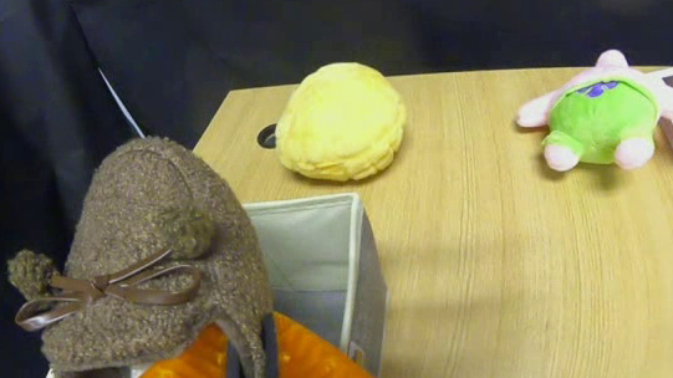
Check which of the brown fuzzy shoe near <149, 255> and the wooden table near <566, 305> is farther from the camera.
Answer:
wooden table
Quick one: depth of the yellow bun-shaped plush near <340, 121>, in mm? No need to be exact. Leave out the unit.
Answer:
446
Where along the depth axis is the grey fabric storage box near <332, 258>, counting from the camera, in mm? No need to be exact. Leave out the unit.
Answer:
324
